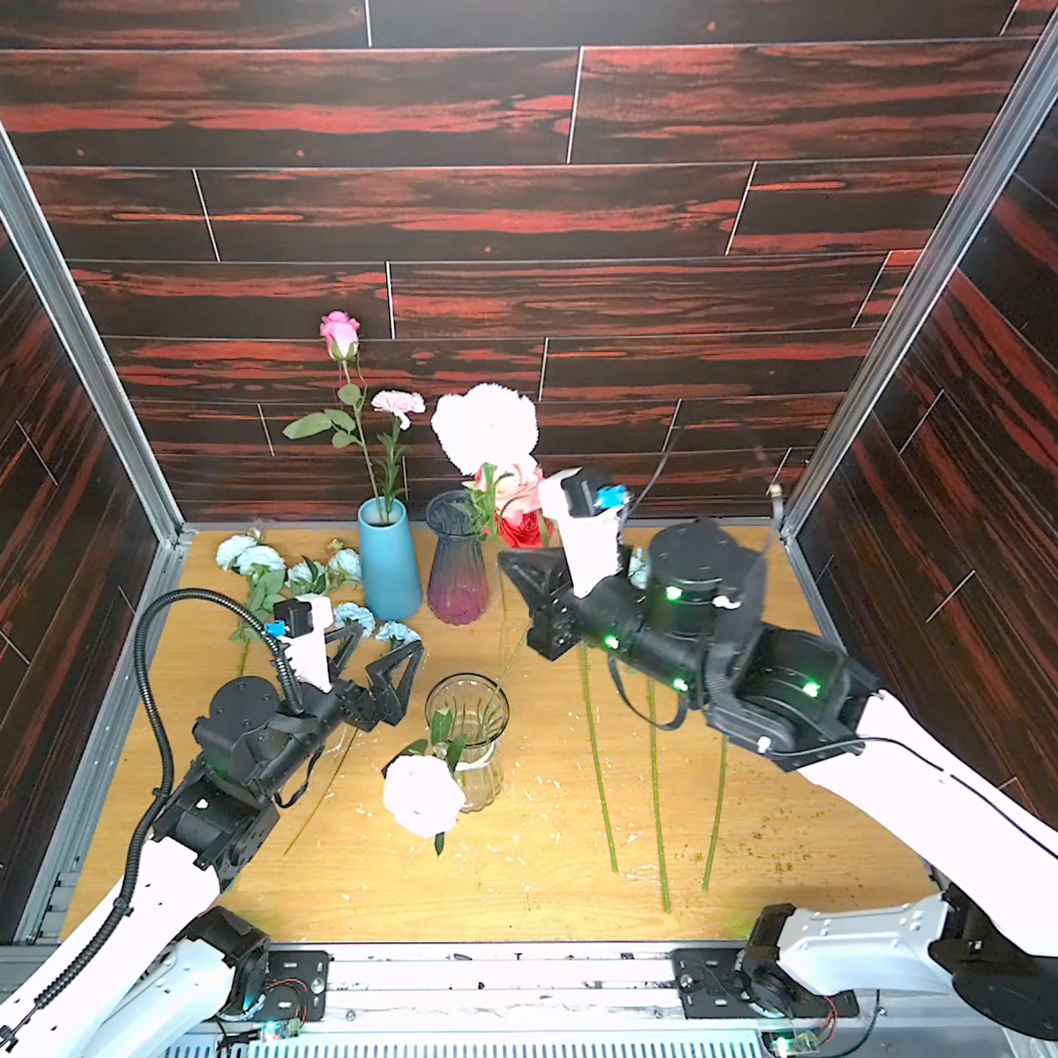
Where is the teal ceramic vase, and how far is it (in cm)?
(391, 579), 100.4 cm
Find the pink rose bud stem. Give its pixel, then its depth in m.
(340, 330), 0.861 m
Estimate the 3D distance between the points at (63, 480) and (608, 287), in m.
0.816
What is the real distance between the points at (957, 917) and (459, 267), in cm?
86.6
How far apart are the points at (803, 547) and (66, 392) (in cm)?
129.5
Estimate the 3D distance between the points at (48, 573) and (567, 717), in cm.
75.8
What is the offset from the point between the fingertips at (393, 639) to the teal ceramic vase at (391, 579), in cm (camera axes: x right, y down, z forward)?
-2.9, -6.9, 29.4
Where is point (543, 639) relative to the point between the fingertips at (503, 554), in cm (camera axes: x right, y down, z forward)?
2.5, 7.1, -7.3
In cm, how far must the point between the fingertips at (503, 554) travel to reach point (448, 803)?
22.0
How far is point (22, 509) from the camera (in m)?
0.844
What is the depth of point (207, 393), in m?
1.020
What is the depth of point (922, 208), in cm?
82.7
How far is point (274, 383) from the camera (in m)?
1.002
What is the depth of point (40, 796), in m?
0.878
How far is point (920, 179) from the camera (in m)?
0.804
